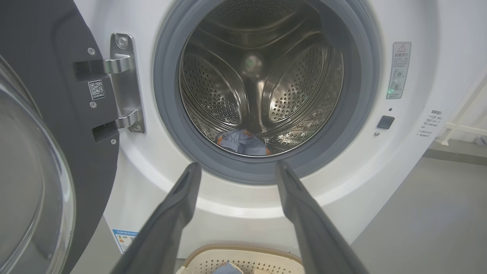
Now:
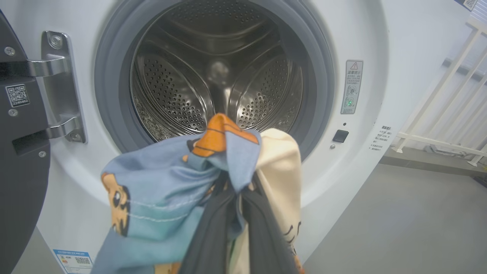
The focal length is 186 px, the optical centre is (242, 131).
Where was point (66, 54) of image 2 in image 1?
[130, 54]
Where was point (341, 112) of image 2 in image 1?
[387, 96]
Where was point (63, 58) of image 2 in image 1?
[128, 56]
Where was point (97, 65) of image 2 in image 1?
[156, 62]
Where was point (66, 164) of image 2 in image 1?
[128, 152]
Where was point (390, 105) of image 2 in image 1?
[441, 88]
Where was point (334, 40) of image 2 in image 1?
[380, 22]
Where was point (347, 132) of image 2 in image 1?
[392, 118]
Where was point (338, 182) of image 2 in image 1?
[382, 171]
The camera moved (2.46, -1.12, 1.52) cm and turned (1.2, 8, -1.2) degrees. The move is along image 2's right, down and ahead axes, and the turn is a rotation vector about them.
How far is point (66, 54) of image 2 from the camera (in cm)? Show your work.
Same point in image 1: (130, 54)
Lens distortion: too large to triangulate
Depth by eye ≈ 18.9 cm
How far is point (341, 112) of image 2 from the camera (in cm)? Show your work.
Same point in image 1: (387, 96)
Lens distortion: small
Corrected for the turn = (387, 96) rotated by (-1.2, -8, 1.2) degrees = (349, 105)
Parallax in x = 349 - 341 = 8 px, too small to triangulate
Depth by eye ≈ 27.5 cm
